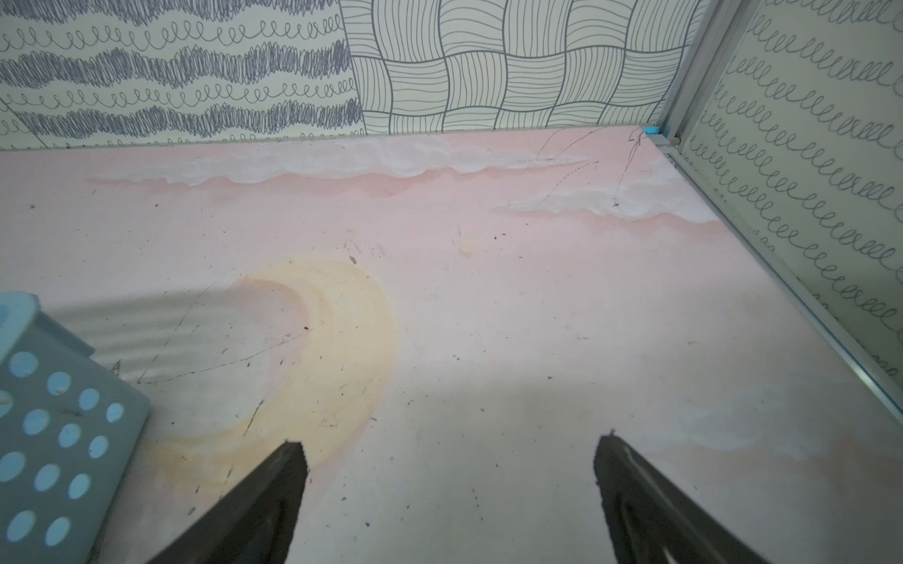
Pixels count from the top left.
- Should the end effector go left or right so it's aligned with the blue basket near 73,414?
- Left, judging by the image.
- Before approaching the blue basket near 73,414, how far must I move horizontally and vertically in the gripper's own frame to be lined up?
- Move 0.159m left and 0.021m down.
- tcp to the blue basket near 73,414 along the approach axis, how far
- Approx. 0.031m.
